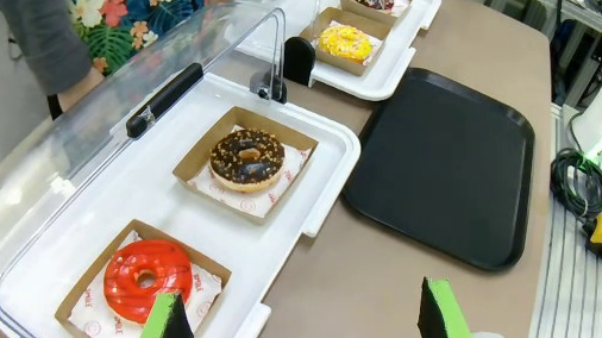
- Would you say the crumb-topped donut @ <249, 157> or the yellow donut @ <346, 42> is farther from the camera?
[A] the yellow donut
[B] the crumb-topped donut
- [A] the yellow donut
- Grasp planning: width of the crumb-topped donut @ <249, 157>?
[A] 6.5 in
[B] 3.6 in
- [B] 3.6 in
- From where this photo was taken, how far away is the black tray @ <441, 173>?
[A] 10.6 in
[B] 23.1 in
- [B] 23.1 in
